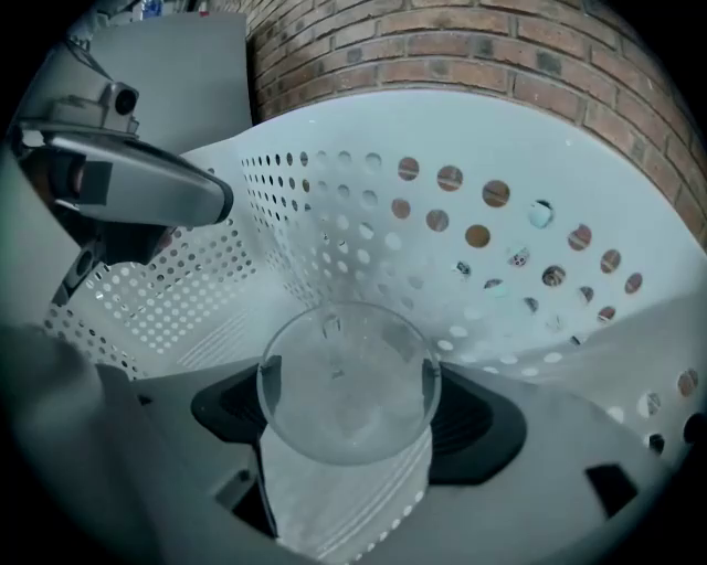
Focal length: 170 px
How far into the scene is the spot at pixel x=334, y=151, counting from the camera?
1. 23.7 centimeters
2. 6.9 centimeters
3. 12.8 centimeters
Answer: 2. 6.9 centimeters
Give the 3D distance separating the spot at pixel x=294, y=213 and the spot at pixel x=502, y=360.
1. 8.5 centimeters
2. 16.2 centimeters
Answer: 2. 16.2 centimeters
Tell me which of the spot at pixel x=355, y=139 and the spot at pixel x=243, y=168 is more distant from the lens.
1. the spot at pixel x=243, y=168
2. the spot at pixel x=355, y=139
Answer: 1. the spot at pixel x=243, y=168
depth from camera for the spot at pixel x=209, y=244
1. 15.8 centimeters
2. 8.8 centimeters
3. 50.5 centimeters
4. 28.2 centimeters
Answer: 1. 15.8 centimeters
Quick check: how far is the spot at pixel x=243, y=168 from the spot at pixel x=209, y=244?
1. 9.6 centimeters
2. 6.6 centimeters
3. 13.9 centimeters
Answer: 1. 9.6 centimeters
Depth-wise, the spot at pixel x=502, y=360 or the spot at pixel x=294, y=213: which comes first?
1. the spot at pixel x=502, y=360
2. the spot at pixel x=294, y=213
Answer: 1. the spot at pixel x=502, y=360
